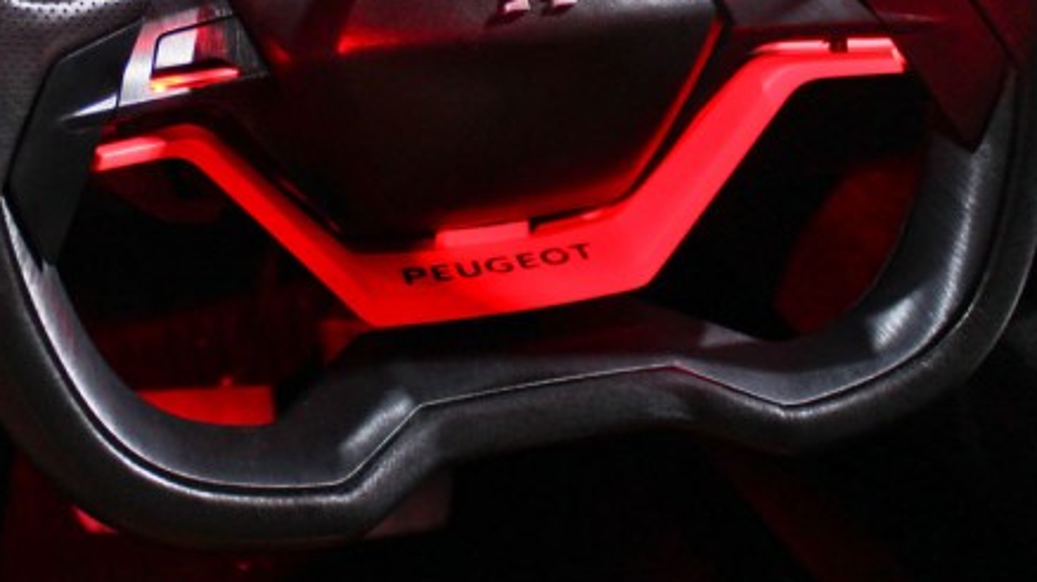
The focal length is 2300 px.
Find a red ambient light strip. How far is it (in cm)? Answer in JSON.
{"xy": [514, 244], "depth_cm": 75.4}
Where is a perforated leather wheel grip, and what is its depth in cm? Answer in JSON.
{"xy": [533, 353], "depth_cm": 75.1}
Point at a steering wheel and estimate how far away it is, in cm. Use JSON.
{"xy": [467, 60], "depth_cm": 72.8}
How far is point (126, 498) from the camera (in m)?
0.691
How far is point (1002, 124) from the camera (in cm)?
75.6
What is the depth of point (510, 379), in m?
0.742
